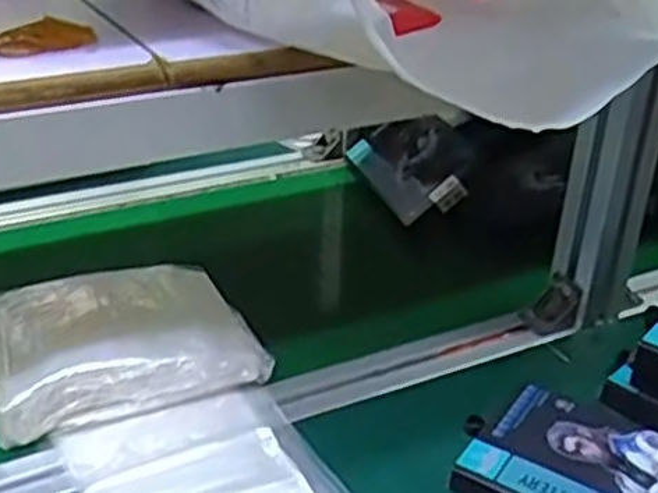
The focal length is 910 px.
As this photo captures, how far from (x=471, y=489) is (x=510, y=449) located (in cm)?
3.5

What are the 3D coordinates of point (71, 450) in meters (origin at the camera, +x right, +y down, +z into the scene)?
(-0.154, 0.123, 0.538)

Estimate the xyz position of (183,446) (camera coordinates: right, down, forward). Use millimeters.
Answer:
(-89, 122, 550)

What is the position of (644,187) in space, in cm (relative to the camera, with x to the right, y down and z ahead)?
(22.4, -4.2, 65.5)

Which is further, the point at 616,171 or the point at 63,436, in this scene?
the point at 616,171

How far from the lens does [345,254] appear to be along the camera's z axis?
101.9cm

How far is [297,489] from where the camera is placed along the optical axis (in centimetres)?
52.3

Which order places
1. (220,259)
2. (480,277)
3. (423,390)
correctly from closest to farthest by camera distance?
(423,390)
(480,277)
(220,259)

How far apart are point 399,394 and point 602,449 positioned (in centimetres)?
16.3

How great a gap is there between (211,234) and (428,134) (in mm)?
415

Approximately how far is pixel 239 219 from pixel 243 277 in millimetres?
84

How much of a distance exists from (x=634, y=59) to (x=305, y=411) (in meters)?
0.29

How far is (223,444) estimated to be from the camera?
0.55 m

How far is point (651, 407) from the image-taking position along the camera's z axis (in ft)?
1.95

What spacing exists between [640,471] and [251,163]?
22.93 inches

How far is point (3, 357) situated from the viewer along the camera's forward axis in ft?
1.86

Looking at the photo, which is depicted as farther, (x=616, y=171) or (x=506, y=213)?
(x=506, y=213)

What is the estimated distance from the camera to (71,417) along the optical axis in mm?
552

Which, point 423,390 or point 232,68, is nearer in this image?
point 232,68

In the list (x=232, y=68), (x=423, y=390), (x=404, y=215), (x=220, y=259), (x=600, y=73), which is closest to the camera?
(x=232, y=68)

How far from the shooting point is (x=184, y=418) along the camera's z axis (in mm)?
576

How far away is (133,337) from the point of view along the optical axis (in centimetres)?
57.3

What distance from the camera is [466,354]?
2.162 feet
